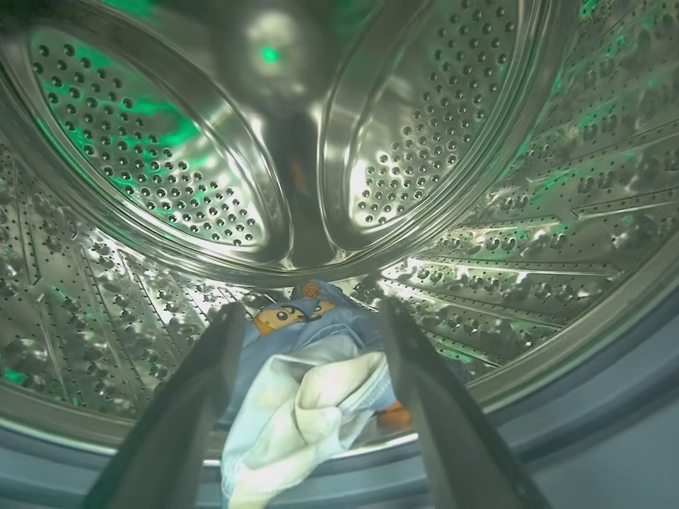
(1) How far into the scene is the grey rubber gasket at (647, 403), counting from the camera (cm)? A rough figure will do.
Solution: 12
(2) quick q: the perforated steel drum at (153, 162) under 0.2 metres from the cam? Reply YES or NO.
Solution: NO
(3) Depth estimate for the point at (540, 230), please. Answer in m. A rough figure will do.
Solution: 0.31
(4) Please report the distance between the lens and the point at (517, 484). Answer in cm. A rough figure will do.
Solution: 5
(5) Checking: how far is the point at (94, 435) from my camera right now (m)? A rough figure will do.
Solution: 0.15
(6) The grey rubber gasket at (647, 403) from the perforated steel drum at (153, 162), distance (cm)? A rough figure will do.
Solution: 41
